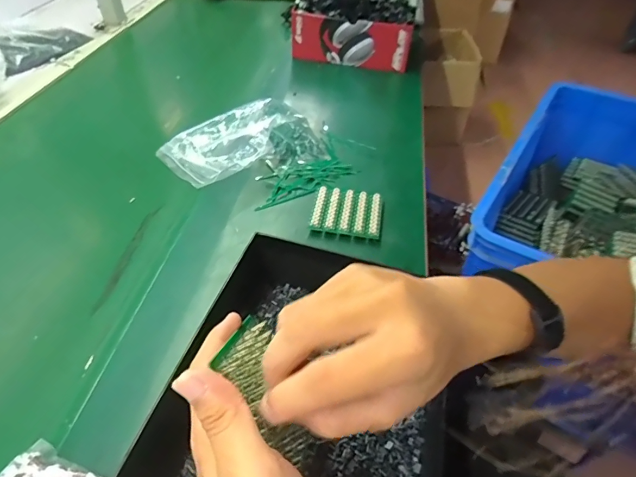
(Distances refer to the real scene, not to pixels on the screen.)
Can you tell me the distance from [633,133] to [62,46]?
128.0cm

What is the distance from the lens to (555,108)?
37.85 inches

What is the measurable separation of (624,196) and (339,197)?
0.671 m

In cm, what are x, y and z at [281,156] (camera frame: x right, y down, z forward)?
(-5.5, -12.5, 63.4)

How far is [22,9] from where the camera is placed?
1.031 m

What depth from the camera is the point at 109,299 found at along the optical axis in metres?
0.451

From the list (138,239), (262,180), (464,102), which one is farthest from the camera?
(464,102)

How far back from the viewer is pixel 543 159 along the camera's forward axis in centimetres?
101.7

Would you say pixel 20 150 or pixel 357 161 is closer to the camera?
pixel 357 161

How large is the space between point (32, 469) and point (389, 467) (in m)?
0.250

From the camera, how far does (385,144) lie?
0.655 m

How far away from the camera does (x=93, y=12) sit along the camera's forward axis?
40.68 inches

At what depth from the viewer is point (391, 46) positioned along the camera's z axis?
2.706 ft

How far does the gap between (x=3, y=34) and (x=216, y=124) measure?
560mm

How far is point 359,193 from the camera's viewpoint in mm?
560

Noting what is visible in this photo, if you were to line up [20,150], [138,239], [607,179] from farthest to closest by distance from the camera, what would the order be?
1. [607,179]
2. [20,150]
3. [138,239]

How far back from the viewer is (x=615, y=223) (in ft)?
2.580

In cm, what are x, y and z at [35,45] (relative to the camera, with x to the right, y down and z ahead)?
(-57.0, -38.9, 84.9)

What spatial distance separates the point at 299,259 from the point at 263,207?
17.8 cm

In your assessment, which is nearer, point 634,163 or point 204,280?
point 204,280

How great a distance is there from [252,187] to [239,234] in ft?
0.318

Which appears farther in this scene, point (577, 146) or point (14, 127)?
point (577, 146)

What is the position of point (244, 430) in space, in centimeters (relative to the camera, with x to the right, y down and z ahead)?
(-3.2, 8.3, 18.1)
